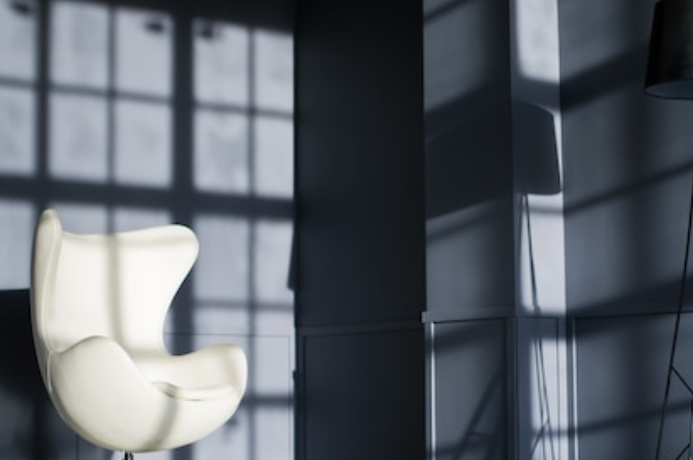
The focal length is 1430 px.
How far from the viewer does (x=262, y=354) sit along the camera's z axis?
6833 millimetres

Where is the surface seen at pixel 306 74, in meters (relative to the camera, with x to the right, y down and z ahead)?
(-0.20, -0.77, 7.08)

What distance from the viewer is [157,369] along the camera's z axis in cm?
575

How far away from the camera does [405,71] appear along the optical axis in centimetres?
649

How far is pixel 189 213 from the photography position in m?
6.70

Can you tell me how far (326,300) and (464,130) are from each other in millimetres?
1352

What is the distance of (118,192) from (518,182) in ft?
6.30

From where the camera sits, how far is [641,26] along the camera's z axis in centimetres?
561

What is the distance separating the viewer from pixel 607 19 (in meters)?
5.73

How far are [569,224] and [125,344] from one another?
73.6 inches

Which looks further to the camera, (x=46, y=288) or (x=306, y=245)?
(x=306, y=245)

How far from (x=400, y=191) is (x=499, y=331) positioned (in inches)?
41.5

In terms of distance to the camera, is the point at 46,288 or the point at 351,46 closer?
the point at 46,288

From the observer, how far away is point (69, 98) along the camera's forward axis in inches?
254

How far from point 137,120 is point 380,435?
1.82m

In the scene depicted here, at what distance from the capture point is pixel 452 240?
5891mm

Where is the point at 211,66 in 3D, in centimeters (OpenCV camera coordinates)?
(-64, -78, 686)

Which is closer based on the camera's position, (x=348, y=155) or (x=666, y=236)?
(x=666, y=236)

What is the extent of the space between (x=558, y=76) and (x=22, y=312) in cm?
249

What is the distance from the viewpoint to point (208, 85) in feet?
22.4

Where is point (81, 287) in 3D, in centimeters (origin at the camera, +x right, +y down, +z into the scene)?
(-107, 23, 579)
